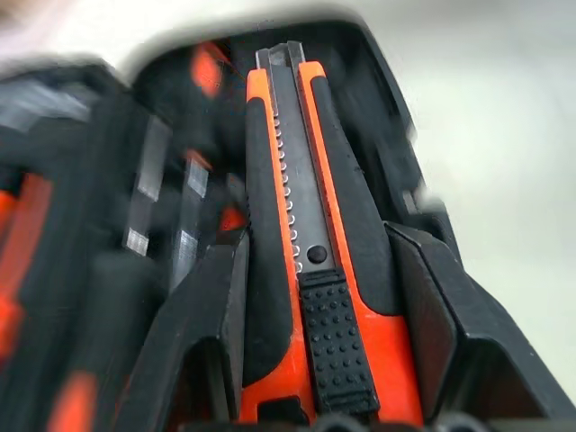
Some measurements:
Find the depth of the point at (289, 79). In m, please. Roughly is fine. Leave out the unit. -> 0.16
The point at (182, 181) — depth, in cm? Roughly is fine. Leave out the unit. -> 15
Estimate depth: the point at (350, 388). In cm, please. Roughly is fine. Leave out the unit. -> 7
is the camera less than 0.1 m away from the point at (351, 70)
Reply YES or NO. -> NO
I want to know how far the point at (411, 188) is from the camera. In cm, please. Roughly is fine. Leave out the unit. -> 12
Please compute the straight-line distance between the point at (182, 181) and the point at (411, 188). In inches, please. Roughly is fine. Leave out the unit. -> 4
